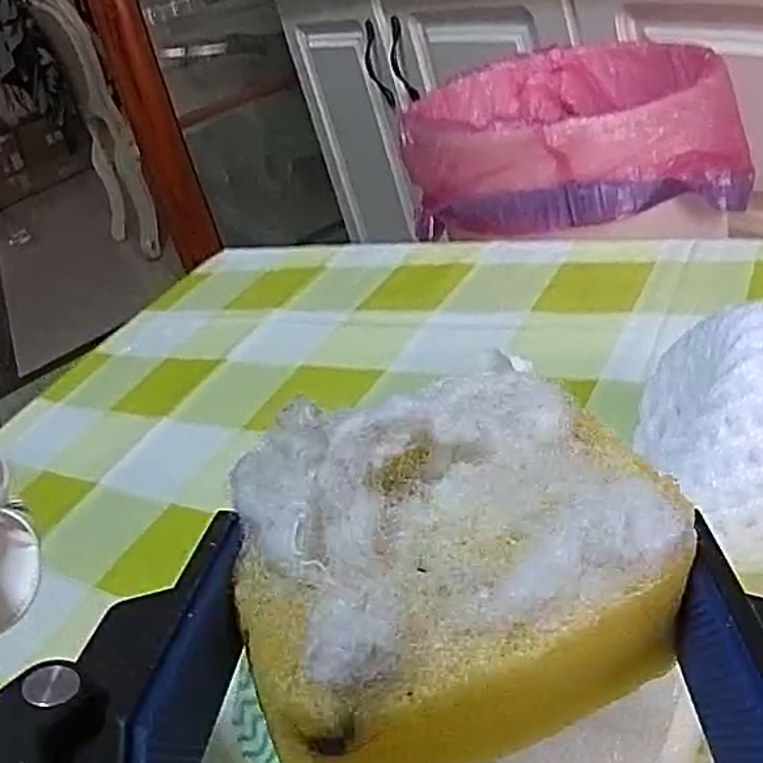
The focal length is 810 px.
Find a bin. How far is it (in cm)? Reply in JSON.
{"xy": [569, 145], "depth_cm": 48.1}
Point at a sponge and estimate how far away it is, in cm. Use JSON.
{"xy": [452, 579], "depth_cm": 10.1}
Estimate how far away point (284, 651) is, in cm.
9.4
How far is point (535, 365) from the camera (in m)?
0.39
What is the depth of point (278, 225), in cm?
166.2
